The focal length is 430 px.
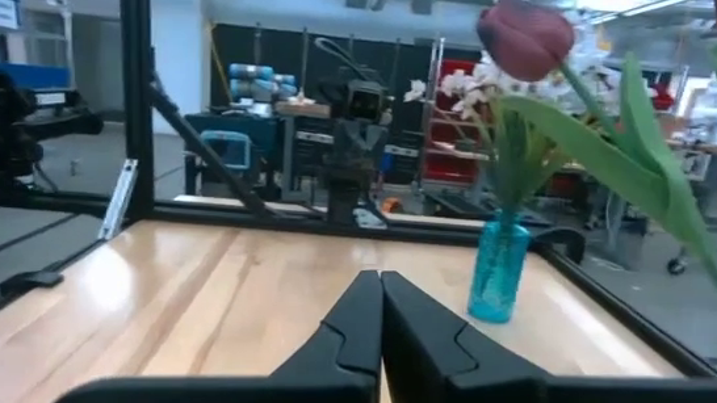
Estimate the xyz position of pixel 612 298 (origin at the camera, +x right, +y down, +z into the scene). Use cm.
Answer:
(34.1, 13.1, 57.8)

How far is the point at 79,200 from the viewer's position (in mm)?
735

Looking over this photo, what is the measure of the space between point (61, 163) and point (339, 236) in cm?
442.3

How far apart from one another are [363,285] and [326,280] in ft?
1.61

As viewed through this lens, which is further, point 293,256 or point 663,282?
point 663,282

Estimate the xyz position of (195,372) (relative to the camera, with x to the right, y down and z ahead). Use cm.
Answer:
(-14.6, 15.2, 36.5)

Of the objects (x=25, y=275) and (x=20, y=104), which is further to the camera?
(x=20, y=104)

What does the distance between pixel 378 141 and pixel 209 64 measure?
491.2cm

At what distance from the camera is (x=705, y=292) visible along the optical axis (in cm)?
294.6

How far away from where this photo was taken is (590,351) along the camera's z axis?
47.4 cm

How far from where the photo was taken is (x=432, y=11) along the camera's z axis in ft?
14.88

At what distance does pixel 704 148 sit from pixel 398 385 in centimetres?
389.7

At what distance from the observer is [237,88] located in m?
2.79

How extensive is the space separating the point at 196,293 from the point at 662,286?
3.37 metres

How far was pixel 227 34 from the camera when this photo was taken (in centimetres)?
456.2

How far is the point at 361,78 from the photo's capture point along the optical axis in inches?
25.26

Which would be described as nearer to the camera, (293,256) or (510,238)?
(510,238)

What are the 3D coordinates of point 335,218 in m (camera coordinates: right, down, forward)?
(-0.043, 0.031, 0.768)

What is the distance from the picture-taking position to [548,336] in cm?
49.6

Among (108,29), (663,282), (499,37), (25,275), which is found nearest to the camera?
(499,37)

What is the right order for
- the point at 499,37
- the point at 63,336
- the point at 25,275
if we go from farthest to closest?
the point at 25,275 → the point at 63,336 → the point at 499,37

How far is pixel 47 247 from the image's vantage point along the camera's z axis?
2503 millimetres

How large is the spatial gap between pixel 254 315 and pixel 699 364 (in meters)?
0.47
